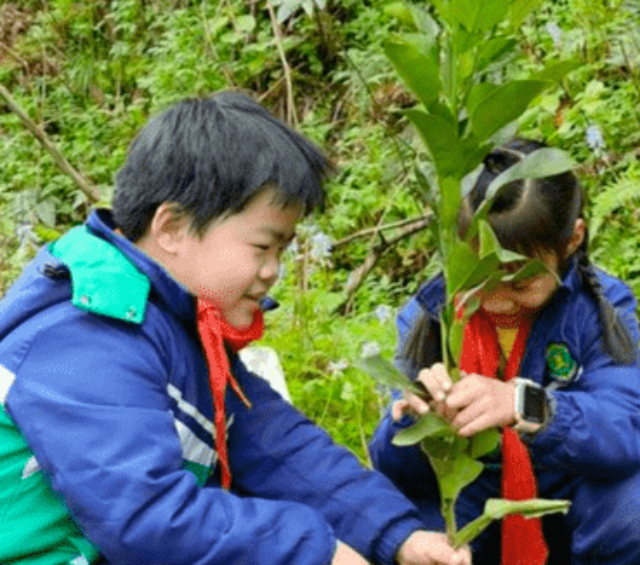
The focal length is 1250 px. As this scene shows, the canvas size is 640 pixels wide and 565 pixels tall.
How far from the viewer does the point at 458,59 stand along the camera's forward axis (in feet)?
6.30

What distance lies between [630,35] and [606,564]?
2.73 metres

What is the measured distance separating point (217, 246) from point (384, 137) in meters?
3.05

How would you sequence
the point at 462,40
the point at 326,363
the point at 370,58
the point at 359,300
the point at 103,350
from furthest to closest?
the point at 370,58
the point at 359,300
the point at 326,363
the point at 103,350
the point at 462,40

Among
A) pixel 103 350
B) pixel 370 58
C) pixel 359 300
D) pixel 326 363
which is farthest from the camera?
pixel 370 58

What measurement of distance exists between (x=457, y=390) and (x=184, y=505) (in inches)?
21.1

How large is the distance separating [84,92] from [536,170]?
17.6 ft

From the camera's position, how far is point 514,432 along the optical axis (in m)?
2.65

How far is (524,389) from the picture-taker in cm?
235

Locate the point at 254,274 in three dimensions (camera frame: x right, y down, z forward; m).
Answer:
(-0.13, -0.01, 2.47)

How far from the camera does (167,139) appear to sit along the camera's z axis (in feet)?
8.15

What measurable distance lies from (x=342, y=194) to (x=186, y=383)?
111 inches

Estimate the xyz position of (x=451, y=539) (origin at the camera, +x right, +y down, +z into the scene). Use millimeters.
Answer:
(234, 458, 2196)

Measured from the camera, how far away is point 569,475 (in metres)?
2.77

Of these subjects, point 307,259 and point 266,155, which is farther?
point 307,259

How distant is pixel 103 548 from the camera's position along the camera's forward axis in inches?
90.1

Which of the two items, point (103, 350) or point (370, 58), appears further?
point (370, 58)

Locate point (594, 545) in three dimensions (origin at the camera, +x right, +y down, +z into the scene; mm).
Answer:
(596, 572, 2665)

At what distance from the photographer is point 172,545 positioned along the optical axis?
88.2 inches

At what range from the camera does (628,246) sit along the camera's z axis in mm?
4263

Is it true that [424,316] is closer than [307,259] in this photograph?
Yes

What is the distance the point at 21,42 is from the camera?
7.43 meters

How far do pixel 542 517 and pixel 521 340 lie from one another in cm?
42
